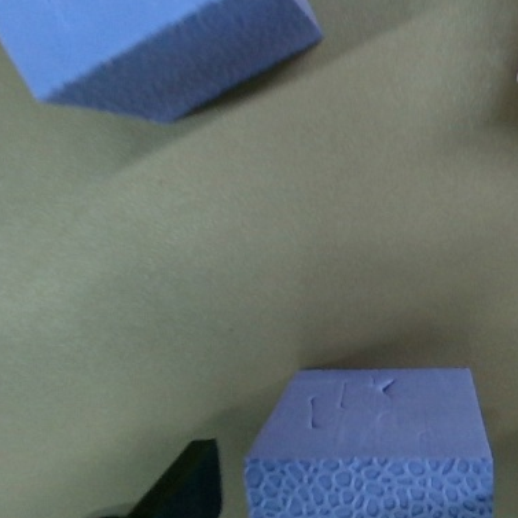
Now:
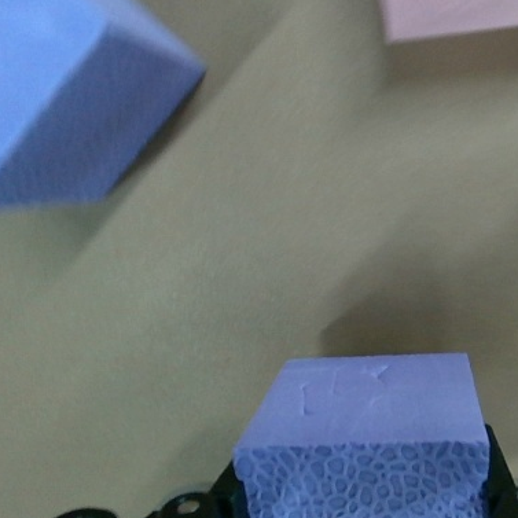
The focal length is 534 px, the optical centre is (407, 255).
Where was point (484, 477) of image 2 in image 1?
on the gripper
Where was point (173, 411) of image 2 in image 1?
[156, 359]
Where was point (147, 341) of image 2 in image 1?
[157, 281]
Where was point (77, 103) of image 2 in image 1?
[198, 32]
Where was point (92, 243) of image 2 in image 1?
[139, 164]
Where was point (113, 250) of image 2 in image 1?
[158, 179]
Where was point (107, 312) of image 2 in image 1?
[128, 238]
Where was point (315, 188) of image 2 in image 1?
[384, 195]
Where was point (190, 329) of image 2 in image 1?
[205, 285]
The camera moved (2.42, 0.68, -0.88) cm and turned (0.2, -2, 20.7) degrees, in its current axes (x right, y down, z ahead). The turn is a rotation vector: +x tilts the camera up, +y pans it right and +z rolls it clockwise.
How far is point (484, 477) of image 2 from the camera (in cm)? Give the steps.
In image 1: it moves with the camera, so can't triangulate
Estimated depth ≈ 12.3 cm
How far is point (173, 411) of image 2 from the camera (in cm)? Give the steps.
In image 1: (156, 359)
Lens distortion: small
With the camera's turn undone = (156, 359) rotated by (-0.2, 2, -20.7) degrees = (230, 437)
Parallax in x = 230 − 173 = 57 px
Pixels from centre = 230 − 407 = -177 px
Depth = (focal length × move right − pixels from centre × move ahead) ÷ parallax = (534 × 2.42 − (-177) × (-0.88)) ÷ 57 = (1292.28 − 155.76) ÷ 57 = 1136.52 ÷ 57 = 19.9 cm
